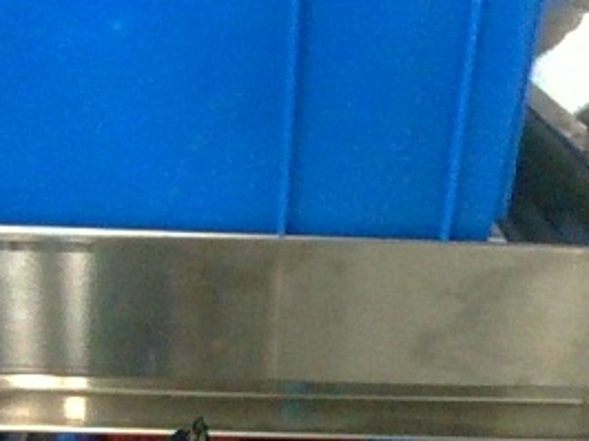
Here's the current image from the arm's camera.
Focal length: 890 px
Q: distance from camera to pixel (406,83)? (in cm) Tell me briefly.
A: Relative to the camera, pixel (406,83) sits at a depth of 33.9 cm.
Q: Pixel (408,100) — depth? (in cm) Tell me briefly.
A: Looking through the camera, pixel (408,100) is about 34.2 cm away.
Q: For this image, determine the depth of pixel (184,227). (in cm) Tell me briefly.
A: The z-distance from the camera to pixel (184,227) is 35.9 cm.
Q: In the actual world, pixel (125,216) is how far from pixel (406,83)? (in cm) Tell me briefly.
A: Measured in 3D, the distance from pixel (125,216) to pixel (406,83) is 12.2 cm.
Q: Camera-to-pixel (517,105) range? (in cm) Tell me briefly.
A: The camera is separated from pixel (517,105) by 35.3 cm.
Q: Depth to pixel (125,216), please. (in cm) Tell me briefly.
A: The distance between the lens and pixel (125,216) is 35.6 cm.
Q: Could you work out the distance between pixel (408,100) and pixel (508,118)? (in cm) Tell me briefly.
A: From pixel (408,100) to pixel (508,118) it is 4.2 cm.
Q: Tell me how far into the scene pixel (508,118) sits, measured from the camera. (in cm) Tell me briefly.
A: Looking through the camera, pixel (508,118) is about 35.2 cm away.
